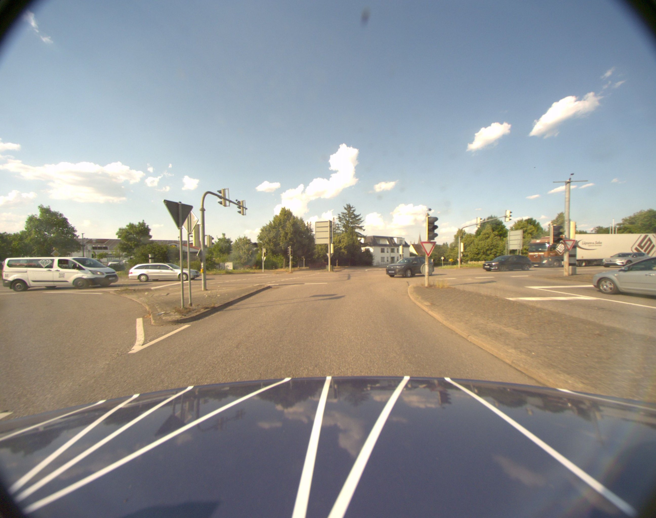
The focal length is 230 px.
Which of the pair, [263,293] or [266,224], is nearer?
[263,293]

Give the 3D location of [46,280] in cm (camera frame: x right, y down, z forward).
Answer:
(-1630, 110, 1328)

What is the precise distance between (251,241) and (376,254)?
43673 millimetres

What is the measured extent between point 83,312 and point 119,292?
4.42 metres

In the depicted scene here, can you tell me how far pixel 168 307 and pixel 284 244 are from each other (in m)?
25.8

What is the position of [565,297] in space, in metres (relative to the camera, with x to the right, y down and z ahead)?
(9.08, 1.39, 8.84)

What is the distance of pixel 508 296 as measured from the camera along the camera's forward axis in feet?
30.5

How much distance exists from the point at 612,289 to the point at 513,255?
150 ft

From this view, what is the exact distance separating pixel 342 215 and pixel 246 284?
54.5m

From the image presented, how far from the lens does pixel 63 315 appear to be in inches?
300

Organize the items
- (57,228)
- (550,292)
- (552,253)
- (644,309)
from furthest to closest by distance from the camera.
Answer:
(57,228) → (552,253) → (550,292) → (644,309)

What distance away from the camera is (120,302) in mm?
9833

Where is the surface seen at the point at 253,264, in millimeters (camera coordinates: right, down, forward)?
(-12818, 571, 39049)

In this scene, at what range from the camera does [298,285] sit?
14.4 metres

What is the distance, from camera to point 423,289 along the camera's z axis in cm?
1055

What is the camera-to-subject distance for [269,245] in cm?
3443

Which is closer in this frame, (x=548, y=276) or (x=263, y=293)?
(x=263, y=293)

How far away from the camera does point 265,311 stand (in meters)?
7.37

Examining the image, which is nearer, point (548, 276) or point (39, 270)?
point (39, 270)

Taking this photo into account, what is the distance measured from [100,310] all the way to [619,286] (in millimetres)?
18462

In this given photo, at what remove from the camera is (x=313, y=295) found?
1051 cm

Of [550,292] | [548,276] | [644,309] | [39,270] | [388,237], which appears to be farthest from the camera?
[388,237]

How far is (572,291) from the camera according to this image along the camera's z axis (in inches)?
405
